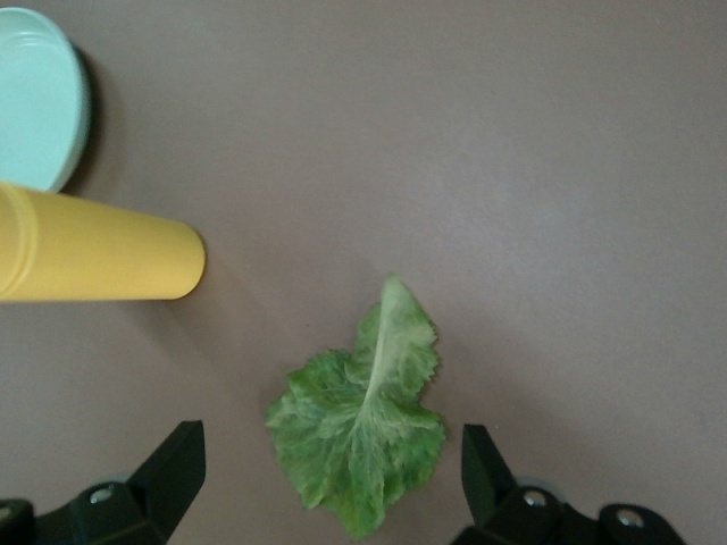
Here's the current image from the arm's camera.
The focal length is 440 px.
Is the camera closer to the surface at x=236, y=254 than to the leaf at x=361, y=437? No.
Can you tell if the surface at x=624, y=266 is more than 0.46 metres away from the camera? No.
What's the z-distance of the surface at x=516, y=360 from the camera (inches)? The camera is 11.0 inches from the surface at x=516, y=360.
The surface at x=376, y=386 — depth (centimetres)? Somewhere near 28.6 centimetres.
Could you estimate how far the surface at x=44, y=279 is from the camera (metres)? It's 0.231 metres away.
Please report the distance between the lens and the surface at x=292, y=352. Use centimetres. Approximately 32.6 centimetres.
